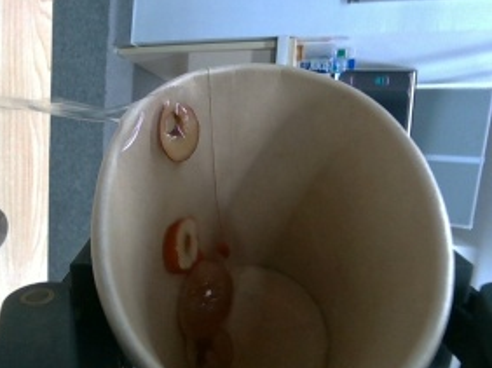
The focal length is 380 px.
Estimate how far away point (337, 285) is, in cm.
11.6
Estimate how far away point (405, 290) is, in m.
0.08
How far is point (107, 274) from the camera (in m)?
0.07
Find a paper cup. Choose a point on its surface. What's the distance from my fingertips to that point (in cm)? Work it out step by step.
Where the fingertips would meet: at (250, 229), depth: about 11.2 cm
Paper cup: at (302, 185), depth: about 12.0 cm
Forward = object depth - fingertip depth = 12.0 - 11.2 = 0.8 cm
Right of the fingertips: about 1.7 cm
Down from the fingertips: about -1.3 cm
Total distance = sqrt(forward^2 + right^2 + down^2) = sqrt(0.8^2 + 1.7^2 + (-1.3)^2) = 2.3 cm
